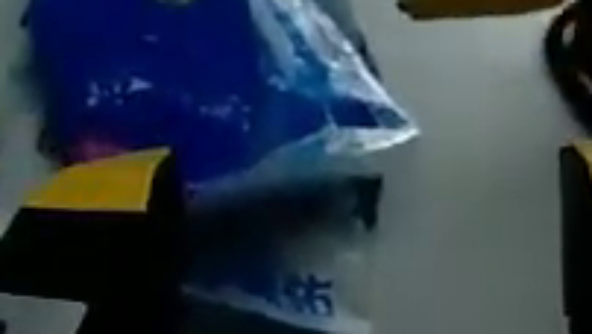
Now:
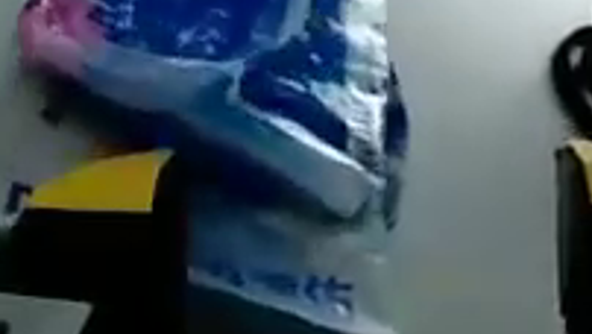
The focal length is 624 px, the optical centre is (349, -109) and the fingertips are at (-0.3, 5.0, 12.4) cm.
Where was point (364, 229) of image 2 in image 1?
[343, 229]
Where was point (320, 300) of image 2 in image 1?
[300, 299]
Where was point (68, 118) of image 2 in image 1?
[63, 149]
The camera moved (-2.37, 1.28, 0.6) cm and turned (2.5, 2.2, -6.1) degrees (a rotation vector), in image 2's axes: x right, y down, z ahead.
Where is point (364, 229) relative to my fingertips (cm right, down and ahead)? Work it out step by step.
In image 1: (343, 229)
Lens distortion: too large to triangulate
Depth by eye ≈ 16.0 cm
Right of the camera ≈ 0.4 cm
Down from the camera ≈ 9.7 cm
Offset = (right, down, depth) - fingertips = (0.4, 9.7, 16.0) - (-0.3, 5.0, 12.4) = (0.7, 4.7, 3.6) cm
Between the fingers? no
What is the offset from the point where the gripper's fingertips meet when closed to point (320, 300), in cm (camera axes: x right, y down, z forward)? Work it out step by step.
In image 1: (300, 299)
Lens distortion: too large to triangulate
Depth by eye ≈ 13.0 cm
Right of the camera ≈ -0.7 cm
Down from the camera ≈ 10.1 cm
Offset = (right, down, depth) - fingertips = (-0.7, 10.1, 13.0) - (-0.3, 5.0, 12.4) = (-0.4, 5.1, 0.6) cm
Between the fingers? no
